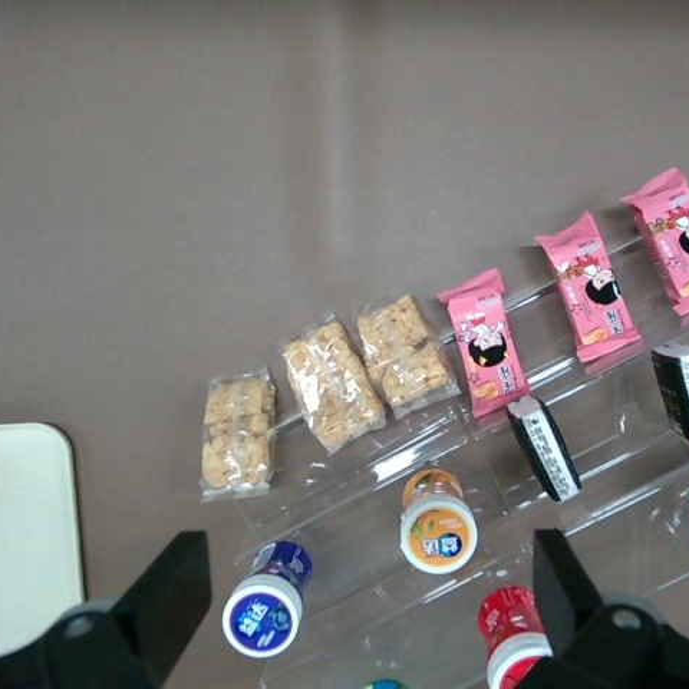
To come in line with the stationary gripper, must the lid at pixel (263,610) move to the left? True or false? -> False.
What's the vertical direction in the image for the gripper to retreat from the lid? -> Up.
